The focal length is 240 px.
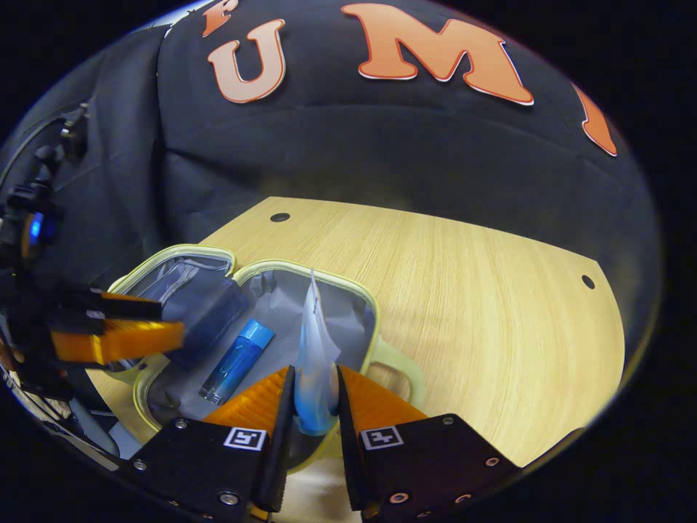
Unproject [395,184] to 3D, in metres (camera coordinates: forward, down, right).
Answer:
(0.518, -0.203, 0.115)

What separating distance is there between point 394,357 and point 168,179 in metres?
0.887

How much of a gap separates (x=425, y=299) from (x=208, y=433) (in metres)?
0.356

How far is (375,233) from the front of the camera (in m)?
0.512

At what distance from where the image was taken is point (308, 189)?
59.2 centimetres

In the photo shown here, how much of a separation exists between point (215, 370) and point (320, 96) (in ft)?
1.940

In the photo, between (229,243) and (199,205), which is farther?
(199,205)

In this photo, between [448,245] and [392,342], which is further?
[448,245]

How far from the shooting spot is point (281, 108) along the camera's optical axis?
0.419m

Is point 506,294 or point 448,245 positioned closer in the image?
point 506,294

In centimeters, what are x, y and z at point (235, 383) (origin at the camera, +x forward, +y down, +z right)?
(22.2, 16.9, -13.1)

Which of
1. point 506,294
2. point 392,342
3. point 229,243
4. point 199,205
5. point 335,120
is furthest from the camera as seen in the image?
point 199,205

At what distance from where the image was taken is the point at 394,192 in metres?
0.533

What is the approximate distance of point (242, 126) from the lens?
46.7 centimetres

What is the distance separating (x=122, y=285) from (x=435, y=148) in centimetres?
69.5

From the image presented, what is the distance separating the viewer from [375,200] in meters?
0.566

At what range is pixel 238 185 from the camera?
0.622 metres

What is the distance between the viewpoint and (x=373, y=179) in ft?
1.712

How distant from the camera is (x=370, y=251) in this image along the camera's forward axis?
0.462 m

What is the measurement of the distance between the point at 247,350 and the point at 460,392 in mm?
284

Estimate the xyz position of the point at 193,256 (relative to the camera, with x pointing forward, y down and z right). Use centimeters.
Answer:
(38.3, -1.3, -30.1)

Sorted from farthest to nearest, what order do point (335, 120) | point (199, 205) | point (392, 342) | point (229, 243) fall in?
point (199, 205) → point (229, 243) → point (335, 120) → point (392, 342)

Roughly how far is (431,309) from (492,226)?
0.341 meters
